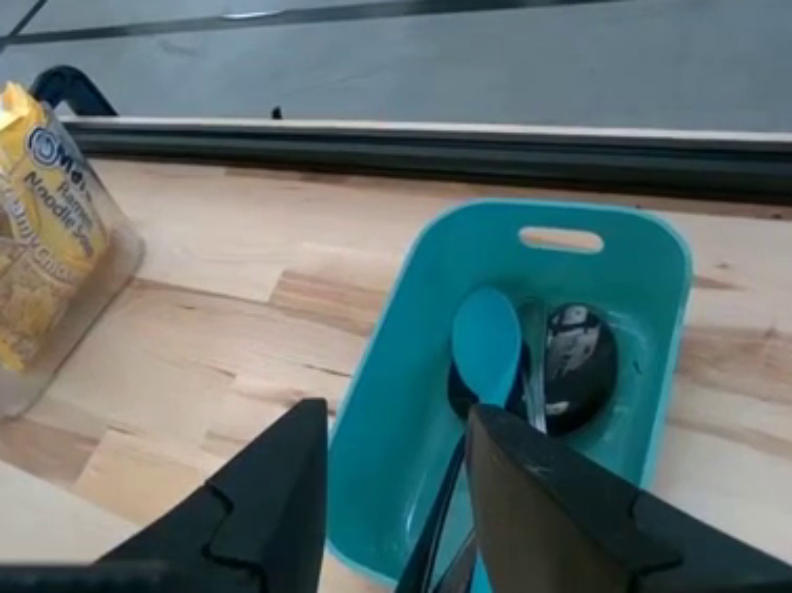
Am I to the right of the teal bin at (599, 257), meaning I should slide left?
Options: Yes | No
No
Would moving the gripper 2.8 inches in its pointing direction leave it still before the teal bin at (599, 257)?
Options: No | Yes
Yes
